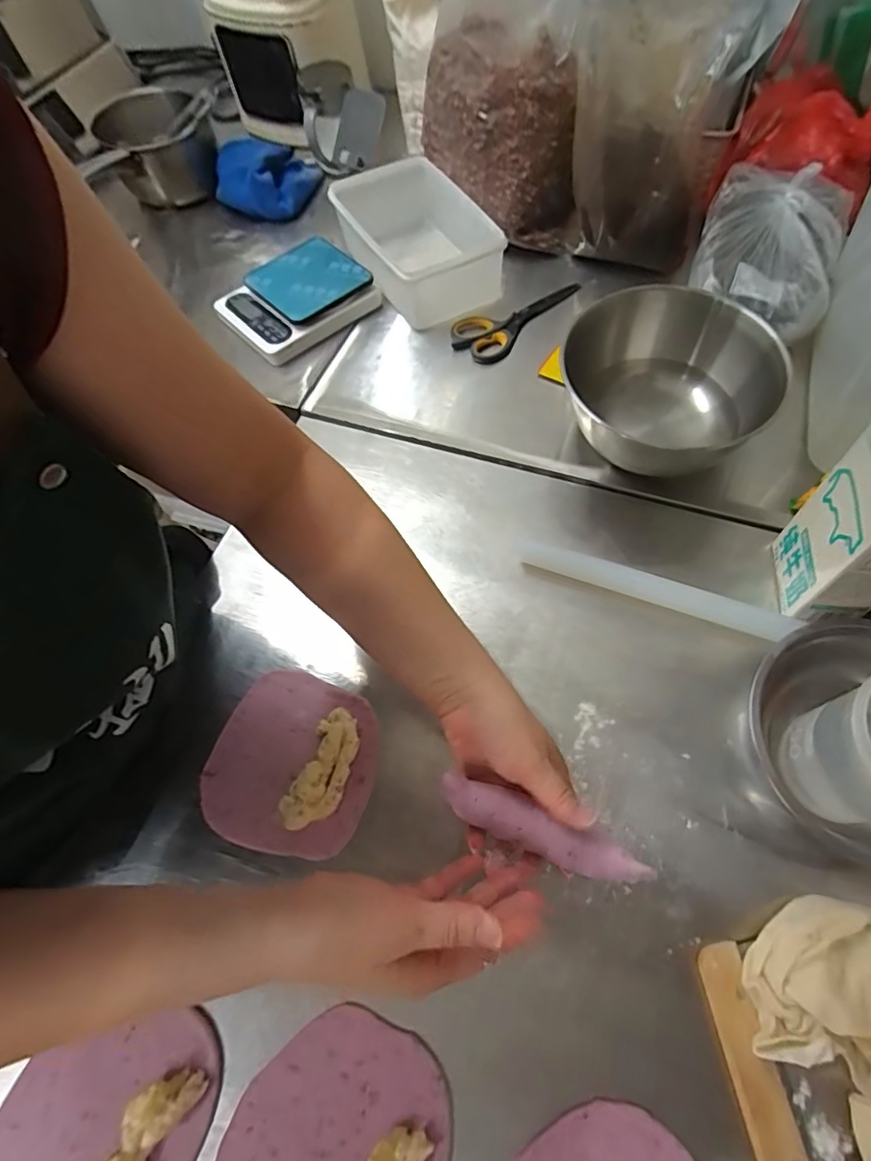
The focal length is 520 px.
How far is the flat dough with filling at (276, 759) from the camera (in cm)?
44.4
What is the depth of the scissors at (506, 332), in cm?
67.7
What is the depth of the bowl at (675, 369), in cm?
55.8
